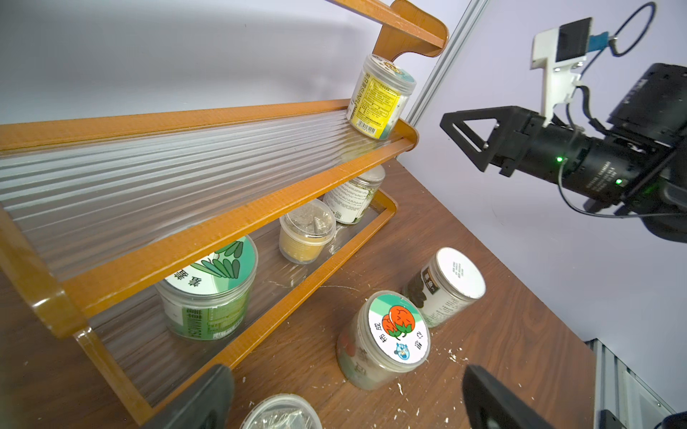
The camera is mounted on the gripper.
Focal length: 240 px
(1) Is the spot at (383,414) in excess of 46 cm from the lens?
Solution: No.
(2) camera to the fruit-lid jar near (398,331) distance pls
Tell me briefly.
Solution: Roughly 26.2 cm from the viewpoint.
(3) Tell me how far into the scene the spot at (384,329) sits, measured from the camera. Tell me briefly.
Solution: Its depth is about 25.6 cm.
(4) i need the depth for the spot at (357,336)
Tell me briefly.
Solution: 26.6 cm or so.
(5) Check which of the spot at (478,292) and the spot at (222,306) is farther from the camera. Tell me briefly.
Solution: The more distant is the spot at (478,292).
